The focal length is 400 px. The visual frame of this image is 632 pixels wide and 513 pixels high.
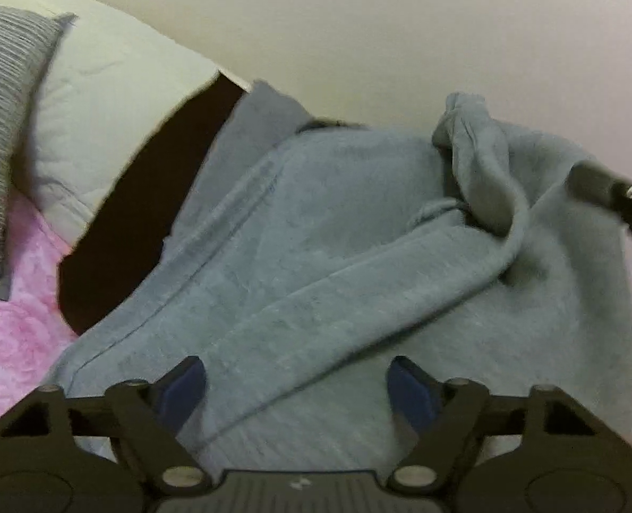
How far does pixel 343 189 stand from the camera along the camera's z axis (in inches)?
10.50

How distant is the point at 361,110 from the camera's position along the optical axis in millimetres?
516

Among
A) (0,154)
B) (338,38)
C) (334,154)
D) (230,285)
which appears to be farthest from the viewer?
(338,38)

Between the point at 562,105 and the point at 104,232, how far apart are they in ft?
1.938

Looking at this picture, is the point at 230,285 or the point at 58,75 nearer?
the point at 230,285

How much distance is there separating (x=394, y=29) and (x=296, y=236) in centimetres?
37.8

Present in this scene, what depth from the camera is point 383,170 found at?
11.46 inches

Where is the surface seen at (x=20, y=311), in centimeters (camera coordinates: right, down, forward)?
(-34.8, 6.0, 37.9)

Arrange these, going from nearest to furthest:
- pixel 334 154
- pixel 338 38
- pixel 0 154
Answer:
pixel 334 154 < pixel 0 154 < pixel 338 38

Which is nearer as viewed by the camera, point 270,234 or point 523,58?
point 270,234

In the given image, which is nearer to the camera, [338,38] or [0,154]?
[0,154]

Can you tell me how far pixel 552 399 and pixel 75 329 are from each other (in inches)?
17.23

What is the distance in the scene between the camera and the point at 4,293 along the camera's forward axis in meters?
0.377

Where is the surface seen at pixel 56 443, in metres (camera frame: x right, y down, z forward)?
(-0.051, 0.036, 0.060)

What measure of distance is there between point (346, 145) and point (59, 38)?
1.515ft

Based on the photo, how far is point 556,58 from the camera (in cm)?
41.0

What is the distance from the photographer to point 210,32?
20.56 inches

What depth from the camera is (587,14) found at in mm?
368

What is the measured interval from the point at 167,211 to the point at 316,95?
267 mm

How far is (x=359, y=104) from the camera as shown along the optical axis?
51.5 cm

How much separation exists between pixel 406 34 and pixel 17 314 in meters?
0.591

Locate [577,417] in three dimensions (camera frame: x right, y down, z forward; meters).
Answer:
(0.062, 0.037, 0.075)

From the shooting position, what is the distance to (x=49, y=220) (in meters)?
0.483
